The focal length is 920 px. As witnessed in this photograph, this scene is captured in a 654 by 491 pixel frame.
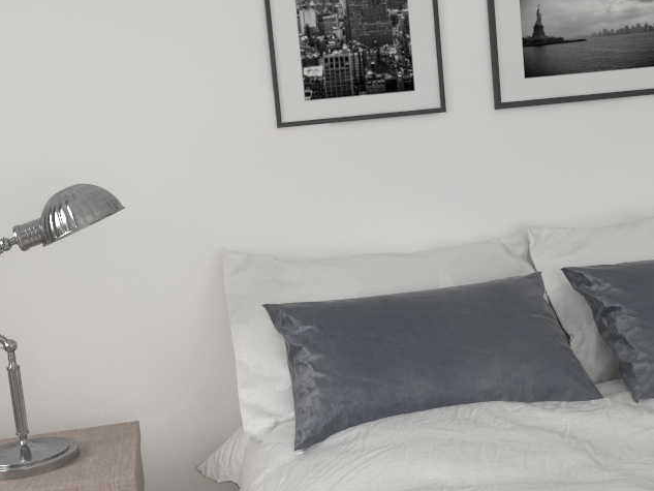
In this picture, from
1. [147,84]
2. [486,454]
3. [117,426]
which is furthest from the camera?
[147,84]

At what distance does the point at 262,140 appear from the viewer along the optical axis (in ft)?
9.41

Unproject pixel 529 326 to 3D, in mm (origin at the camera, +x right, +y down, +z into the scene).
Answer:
(537, 215, 2445)

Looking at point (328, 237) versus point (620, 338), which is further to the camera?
point (328, 237)

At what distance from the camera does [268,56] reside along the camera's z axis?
9.35ft

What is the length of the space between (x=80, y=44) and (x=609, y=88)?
169 centimetres

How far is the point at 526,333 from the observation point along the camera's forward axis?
2.42 meters

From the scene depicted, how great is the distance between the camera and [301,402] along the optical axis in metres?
2.32

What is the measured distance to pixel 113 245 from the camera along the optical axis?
9.20 feet

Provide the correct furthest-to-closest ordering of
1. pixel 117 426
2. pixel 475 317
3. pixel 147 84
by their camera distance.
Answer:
pixel 147 84
pixel 117 426
pixel 475 317

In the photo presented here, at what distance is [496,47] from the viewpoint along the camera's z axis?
2.97m

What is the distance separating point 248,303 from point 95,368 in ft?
1.87

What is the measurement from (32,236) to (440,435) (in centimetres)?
111

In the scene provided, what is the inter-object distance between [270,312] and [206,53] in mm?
841

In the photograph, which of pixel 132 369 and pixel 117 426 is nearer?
pixel 117 426

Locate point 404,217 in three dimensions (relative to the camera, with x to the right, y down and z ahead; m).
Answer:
(0.25, -0.09, 2.97)

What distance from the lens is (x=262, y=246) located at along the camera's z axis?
2889 millimetres

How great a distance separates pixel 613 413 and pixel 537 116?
114 cm

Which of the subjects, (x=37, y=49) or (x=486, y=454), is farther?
(x=37, y=49)

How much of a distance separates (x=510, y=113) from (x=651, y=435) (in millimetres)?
1225

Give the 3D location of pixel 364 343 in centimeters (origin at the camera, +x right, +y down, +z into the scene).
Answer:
(10, 25, 236)

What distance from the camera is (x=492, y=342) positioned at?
94.0 inches

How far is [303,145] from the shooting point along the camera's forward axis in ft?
9.49
